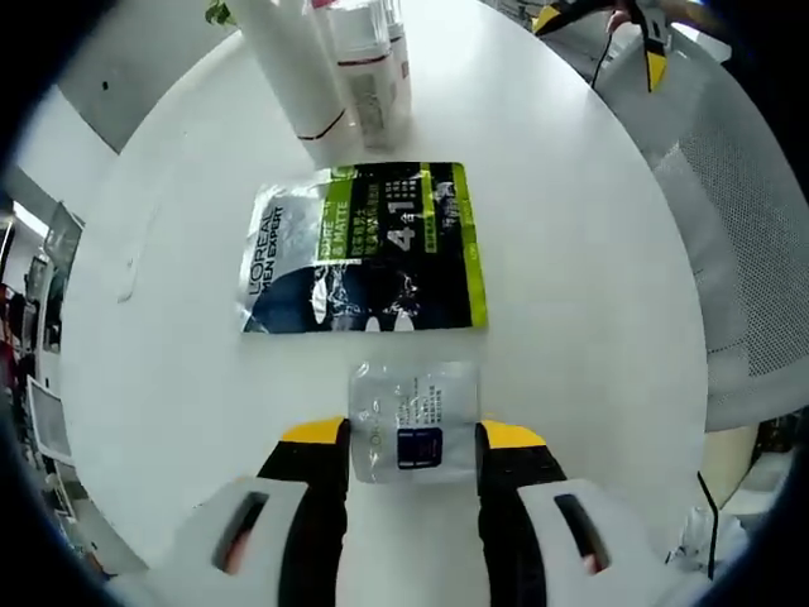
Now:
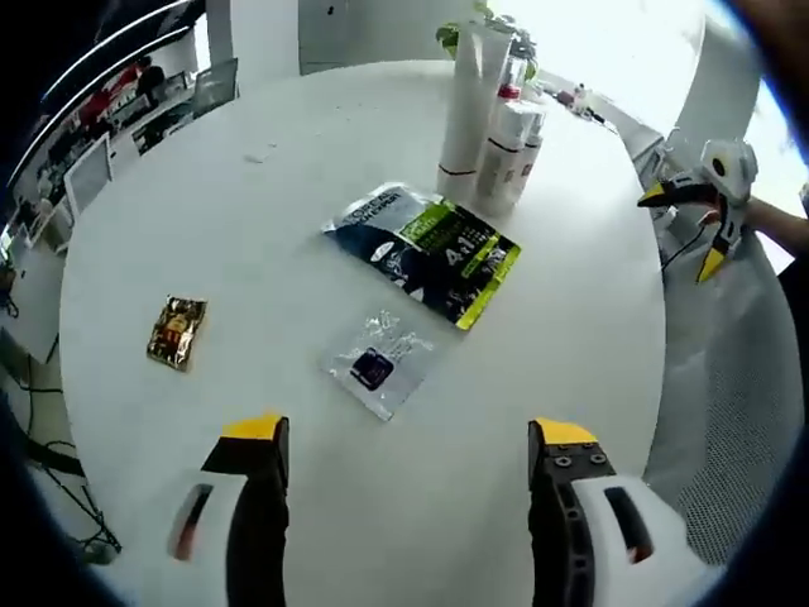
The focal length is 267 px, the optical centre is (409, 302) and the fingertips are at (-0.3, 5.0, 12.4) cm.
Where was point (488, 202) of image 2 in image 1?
[385, 135]
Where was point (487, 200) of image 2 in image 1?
[382, 133]
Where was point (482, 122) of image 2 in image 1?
[313, 51]
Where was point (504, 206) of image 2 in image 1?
[401, 125]
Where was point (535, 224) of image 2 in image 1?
[448, 119]
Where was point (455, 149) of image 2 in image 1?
[305, 104]
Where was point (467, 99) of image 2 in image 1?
[277, 38]
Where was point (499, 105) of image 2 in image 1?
[325, 16]
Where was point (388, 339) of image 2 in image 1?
[408, 402]
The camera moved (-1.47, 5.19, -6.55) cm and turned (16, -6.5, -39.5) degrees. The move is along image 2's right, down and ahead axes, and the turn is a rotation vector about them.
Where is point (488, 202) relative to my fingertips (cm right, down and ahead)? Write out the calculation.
In image 1: (385, 135)
Lens distortion: too large to triangulate
Depth ≈ 24.7 cm
Right of the camera ≈ 7.9 cm
Down from the camera ≈ -10.0 cm
Offset = (right, down, depth) − fingertips = (7.9, -10.0, 24.7) − (-0.3, 5.0, 12.4) = (8.2, -15.0, 12.3) cm
Is that point where the fingertips would close? no
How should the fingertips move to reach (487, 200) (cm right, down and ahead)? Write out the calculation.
In image 1: (382, 133)
Lens distortion: too large to triangulate
Depth ≈ 24.5 cm
Right of the camera ≈ 7.7 cm
Down from the camera ≈ -10.2 cm
Offset = (right, down, depth) − fingertips = (7.7, -10.2, 24.5) − (-0.3, 5.0, 12.4) = (8.0, -15.2, 12.1) cm
Is that point where the fingertips would close? no
